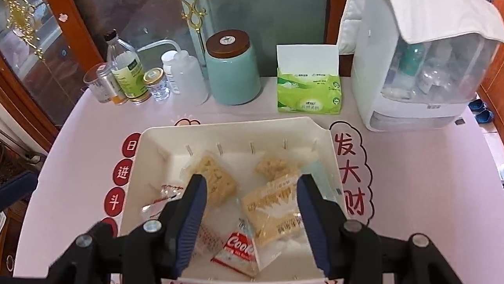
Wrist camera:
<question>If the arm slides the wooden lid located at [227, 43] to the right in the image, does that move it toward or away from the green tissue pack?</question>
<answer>toward</answer>
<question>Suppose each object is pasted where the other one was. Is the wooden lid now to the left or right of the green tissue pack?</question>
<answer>right</answer>
